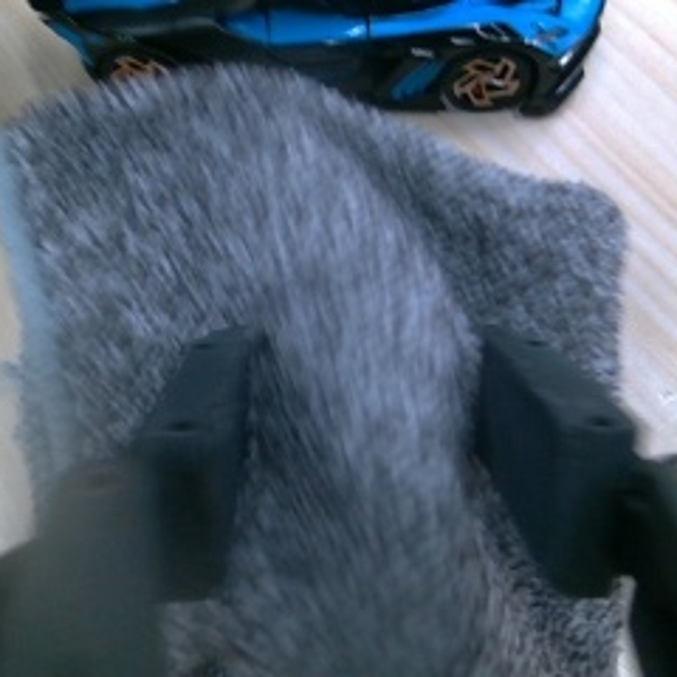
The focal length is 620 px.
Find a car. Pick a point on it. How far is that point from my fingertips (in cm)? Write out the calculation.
Where the fingertips would meet: at (358, 373), depth ≈ 11.2 cm
Car: at (348, 38), depth ≈ 14.9 cm
Forward = object depth − fingertip depth = 14.9 − 11.2 = 3.7 cm
Right of the fingertips ≈ 0.1 cm
Down from the fingertips ≈ -7.9 cm
Total distance = √(forward² + right² + down²) = √(3.7² + 0.1² + (-7.9)²) = 8.7 cm
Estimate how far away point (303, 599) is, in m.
0.078
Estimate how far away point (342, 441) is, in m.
0.078
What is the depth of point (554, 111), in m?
0.165
